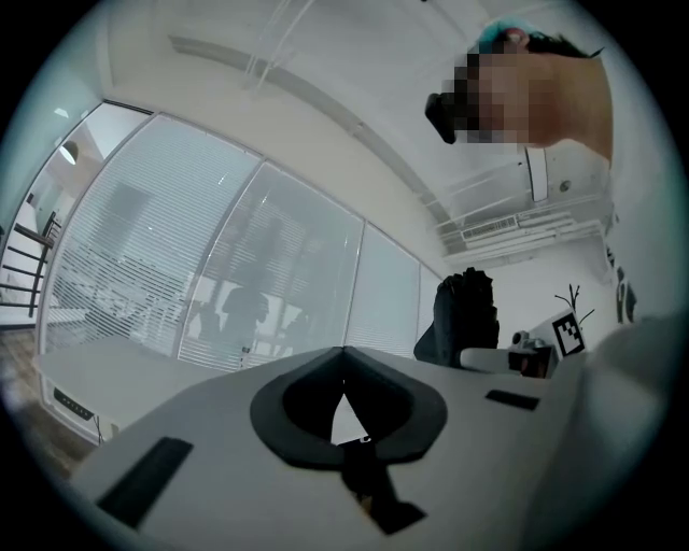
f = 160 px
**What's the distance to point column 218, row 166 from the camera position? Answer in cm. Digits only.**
80.4

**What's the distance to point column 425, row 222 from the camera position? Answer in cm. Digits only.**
255.5

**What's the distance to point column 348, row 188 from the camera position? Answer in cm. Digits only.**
149.7

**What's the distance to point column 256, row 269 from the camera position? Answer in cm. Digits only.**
91.6

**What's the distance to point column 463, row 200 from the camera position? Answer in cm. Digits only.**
220.9

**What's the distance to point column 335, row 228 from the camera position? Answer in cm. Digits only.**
133.4

